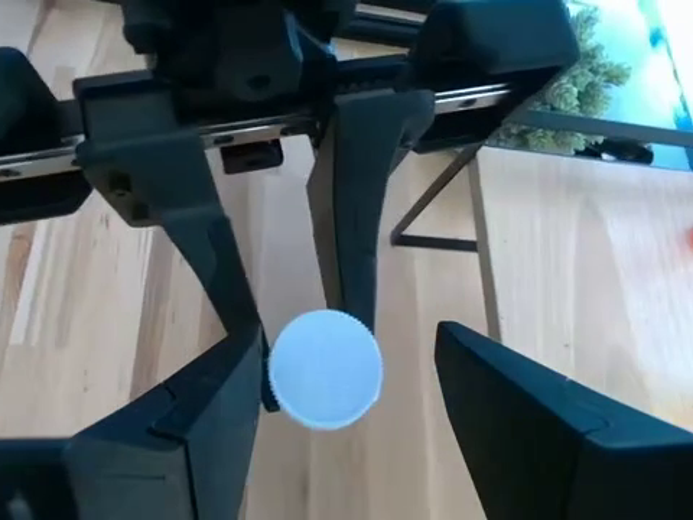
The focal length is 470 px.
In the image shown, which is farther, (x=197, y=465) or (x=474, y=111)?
(x=474, y=111)

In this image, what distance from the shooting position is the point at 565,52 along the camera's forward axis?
13.3 centimetres

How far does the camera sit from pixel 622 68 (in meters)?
0.380

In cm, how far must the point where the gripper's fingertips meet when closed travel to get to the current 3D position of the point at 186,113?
7.1

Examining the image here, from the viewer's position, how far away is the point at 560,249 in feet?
0.898

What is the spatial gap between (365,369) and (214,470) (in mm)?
43

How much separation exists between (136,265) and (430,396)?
25.4 centimetres

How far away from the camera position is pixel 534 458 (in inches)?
2.77

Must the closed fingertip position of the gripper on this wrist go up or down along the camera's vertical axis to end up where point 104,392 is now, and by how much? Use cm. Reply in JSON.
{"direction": "down", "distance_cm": 7.5}

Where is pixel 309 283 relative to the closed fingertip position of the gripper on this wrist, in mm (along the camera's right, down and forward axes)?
(-33, 1, 274)

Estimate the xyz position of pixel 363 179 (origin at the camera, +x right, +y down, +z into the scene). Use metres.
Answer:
(0.004, -0.021, 0.126)

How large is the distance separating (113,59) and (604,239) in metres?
0.421

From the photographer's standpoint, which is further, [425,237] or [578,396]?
[425,237]

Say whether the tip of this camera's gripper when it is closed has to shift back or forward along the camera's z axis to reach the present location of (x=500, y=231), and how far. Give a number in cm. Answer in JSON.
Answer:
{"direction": "forward", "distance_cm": 15.8}

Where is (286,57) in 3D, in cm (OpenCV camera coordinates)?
(-1.5, -5.0, 11.4)

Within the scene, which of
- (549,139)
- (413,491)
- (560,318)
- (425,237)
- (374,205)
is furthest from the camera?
(425,237)

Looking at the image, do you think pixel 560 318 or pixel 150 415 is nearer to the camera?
pixel 150 415

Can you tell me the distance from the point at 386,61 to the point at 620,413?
0.344 ft

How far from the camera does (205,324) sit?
350 millimetres

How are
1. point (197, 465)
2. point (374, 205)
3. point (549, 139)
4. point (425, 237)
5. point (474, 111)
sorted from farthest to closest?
point (425, 237)
point (549, 139)
point (474, 111)
point (374, 205)
point (197, 465)

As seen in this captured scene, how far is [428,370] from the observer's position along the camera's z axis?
38.2cm

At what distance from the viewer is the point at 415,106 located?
5.06 inches

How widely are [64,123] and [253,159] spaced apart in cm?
5.2

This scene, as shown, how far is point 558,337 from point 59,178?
239 millimetres

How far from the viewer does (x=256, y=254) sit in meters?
0.381

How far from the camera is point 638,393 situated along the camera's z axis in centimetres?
25.3

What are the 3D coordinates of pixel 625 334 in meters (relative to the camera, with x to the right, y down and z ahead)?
(0.151, 0.040, 0.264)
